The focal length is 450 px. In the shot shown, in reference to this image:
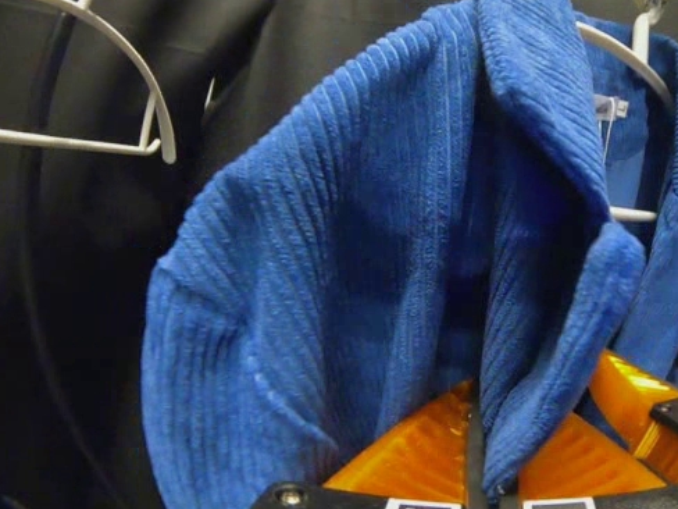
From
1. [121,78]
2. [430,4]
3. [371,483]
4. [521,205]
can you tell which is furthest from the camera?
[430,4]

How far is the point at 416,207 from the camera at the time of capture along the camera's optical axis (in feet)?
0.382

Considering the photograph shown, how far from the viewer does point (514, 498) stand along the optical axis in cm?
7.7

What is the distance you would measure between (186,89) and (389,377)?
1.815ft

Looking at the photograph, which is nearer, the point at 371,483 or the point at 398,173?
the point at 371,483

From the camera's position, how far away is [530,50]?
10.2cm

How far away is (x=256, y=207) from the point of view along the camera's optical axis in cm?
10.5

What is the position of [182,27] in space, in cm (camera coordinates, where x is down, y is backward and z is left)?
(-30.7, -48.9, 23.1)

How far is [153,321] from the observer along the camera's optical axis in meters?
0.107

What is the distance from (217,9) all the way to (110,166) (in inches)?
10.89

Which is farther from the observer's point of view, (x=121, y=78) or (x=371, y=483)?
(x=121, y=78)

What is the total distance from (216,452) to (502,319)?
0.090 metres

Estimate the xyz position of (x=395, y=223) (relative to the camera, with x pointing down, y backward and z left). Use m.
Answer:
(-0.009, -0.118, -0.015)

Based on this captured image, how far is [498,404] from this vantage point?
11.6 cm

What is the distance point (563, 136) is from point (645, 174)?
16.0 centimetres

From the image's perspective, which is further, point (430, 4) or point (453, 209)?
point (430, 4)

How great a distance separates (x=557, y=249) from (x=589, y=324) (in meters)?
0.032

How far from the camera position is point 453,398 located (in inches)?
5.15

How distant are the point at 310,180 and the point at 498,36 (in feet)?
0.222

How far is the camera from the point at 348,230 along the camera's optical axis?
4.63 inches

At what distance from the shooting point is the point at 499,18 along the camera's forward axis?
105mm

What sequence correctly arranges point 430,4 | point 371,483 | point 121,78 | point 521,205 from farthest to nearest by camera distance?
1. point 430,4
2. point 121,78
3. point 521,205
4. point 371,483

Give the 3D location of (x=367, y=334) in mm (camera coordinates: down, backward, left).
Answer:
(26, -128, -7)
